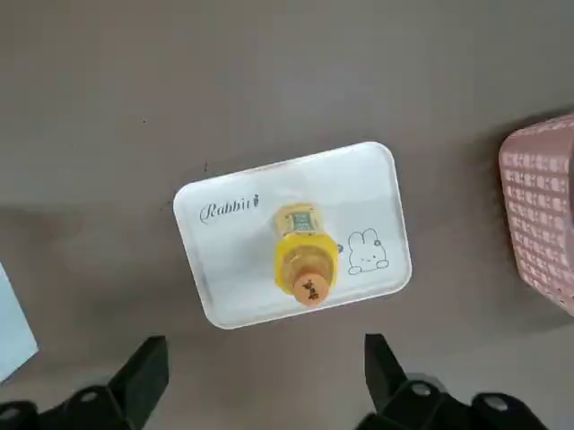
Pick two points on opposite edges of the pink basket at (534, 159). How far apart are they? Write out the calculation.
True span ≈ 21.8 cm
Edges: (536, 124), (536, 289)
Span in the image = 289 − 124 = 165 px
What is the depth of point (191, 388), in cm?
54.0
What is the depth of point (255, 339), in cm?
52.5
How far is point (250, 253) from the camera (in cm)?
49.6
